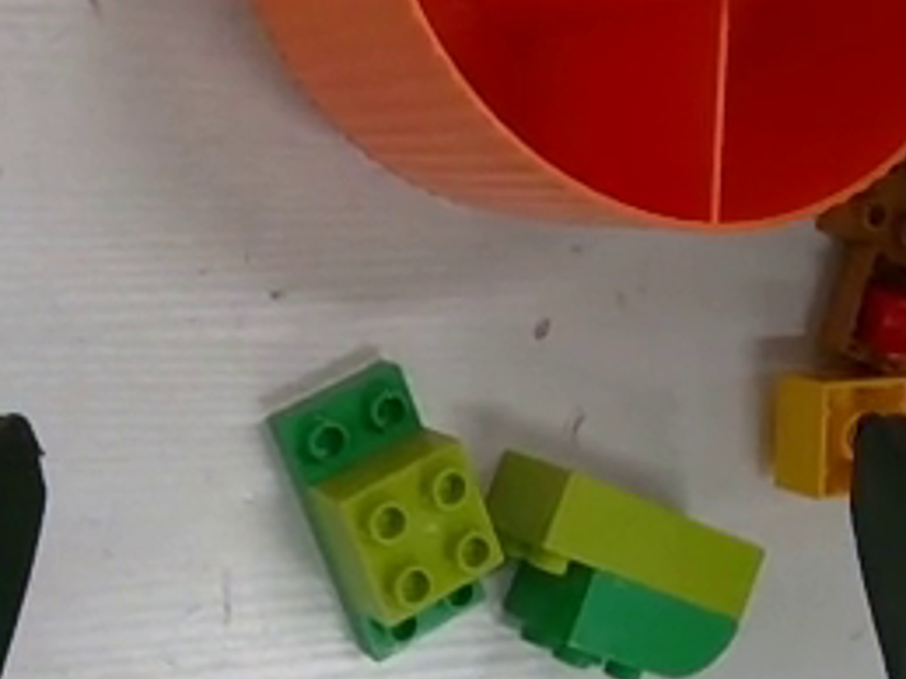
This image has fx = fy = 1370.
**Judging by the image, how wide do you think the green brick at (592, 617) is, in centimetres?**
About 2.2 centimetres across.

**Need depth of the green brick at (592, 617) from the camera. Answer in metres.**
Looks like 0.323 metres.

